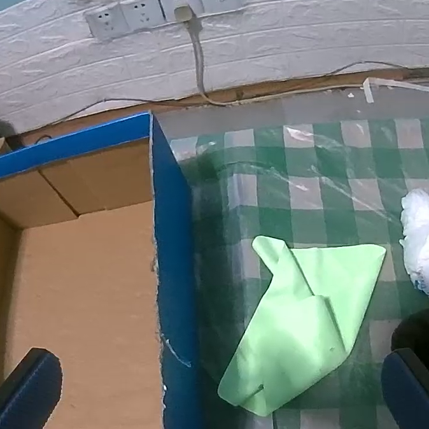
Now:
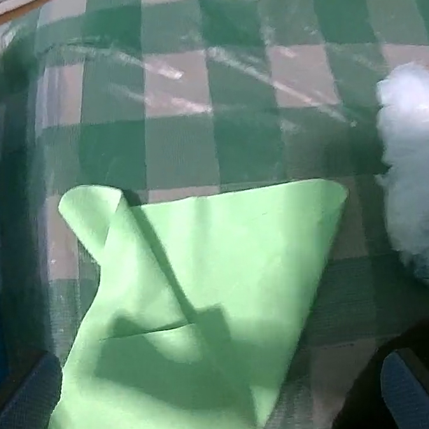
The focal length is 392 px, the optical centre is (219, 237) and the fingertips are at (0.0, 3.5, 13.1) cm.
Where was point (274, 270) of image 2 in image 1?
[352, 284]
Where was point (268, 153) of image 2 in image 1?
[350, 231]
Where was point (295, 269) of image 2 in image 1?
[362, 284]
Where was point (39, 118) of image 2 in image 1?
[232, 199]
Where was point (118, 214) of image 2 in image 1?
[283, 251]
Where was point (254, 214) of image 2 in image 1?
[343, 258]
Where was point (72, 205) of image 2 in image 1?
[259, 244]
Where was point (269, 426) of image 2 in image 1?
[349, 358]
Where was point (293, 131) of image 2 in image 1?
[361, 222]
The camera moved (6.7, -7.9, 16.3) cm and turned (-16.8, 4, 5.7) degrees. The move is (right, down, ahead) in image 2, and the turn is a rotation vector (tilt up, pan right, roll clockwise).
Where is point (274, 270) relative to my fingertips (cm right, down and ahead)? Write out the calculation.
Same point in image 1: (352, 284)
Lens distortion: small
Corrected for the turn = (352, 284) rotated by (16.8, -4, -5.7) degrees = (322, 156)
Shift in y = 156 - 270 = -114 px
Pixels from centre = 156 - 237 = -81 px
Depth = (focal length × move down - pixels from centre × move ahead) / shift = (392 × (-7.9) - (-81) × 16.3) / (-114) = (-3096.8 - (-1320.3)) / (-114) = -1776.5 / (-114) = 15.6 cm
Right of the camera = (x - centre x) × depth / focal length = (274 - 219) × 15.6 / 392 = 2.2 cm
Down from the camera = (y - centre y) × depth / focal length = (270 - 237) × 15.6 / 392 = 1.3 cm
From the fingertips = (right, down, depth) - fingertips = (2.2, 1.3, 15.6) - (0.0, 3.5, 13.1) = (2.2, -2.2, 2.5) cm
Between the fingers? no
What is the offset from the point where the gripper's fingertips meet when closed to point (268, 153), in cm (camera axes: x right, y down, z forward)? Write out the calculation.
Same point in image 1: (350, 231)
Lens distortion: small
Corrected for the turn = (350, 231) rotated by (16.8, -4, -5.7) degrees = (319, 101)
Shift in y = 101 - 153 = -52 px
Pixels from centre = 101 - 237 = -136 px
Depth = (focal length × move down - pixels from centre × move ahead) / shift = (392 × (-7.9) - (-136) × 16.3) / (-52) = (-3096.8 - (-2216.8)) / (-52) = -880 / (-52) = 16.9 cm
Right of the camera = (x - centre x) × depth / focal length = (268 - 219) × 16.9 / 392 = 2.1 cm
Down from the camera = (y - centre y) × depth / focal length = (153 - 237) × 16.9 / 392 = -3.6 cm
From the fingertips = (right, down, depth) - fingertips = (2.1, -3.6, 16.9) - (0.0, 3.5, 13.1) = (2.1, -7.1, 3.8) cm
Between the fingers? no
